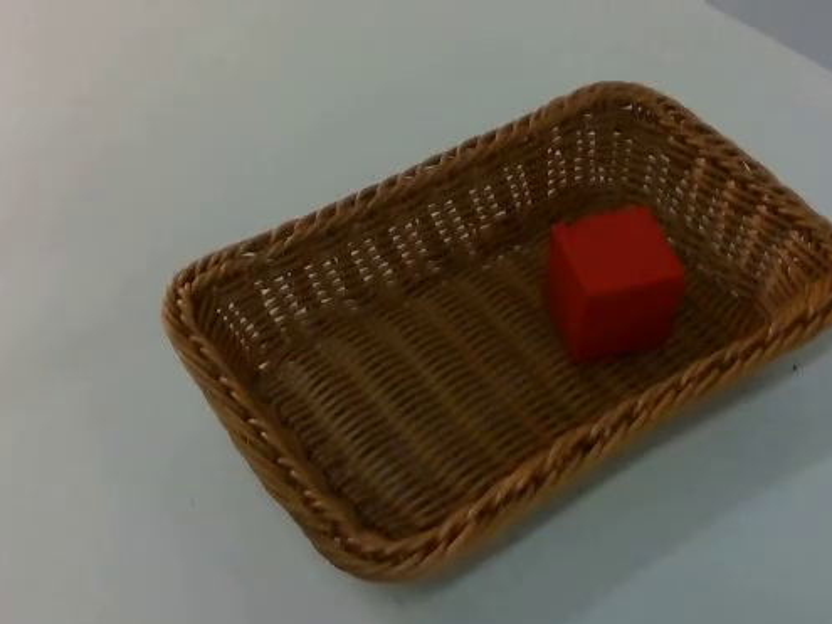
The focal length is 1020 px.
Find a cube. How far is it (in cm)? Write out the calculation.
Position in the image: (617, 283)
Edge pixels: (600, 214), (631, 352)
Apparent size = √((631 − 600)² + (352 − 214)²) = 141 px
Physical size ≈ 6.8 cm
Depth = focal length × physical size / apparent size = 1020 × 6.8 / 141 = 49.2 cm
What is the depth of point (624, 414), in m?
0.432
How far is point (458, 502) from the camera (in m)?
0.461
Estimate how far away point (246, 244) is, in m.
0.478
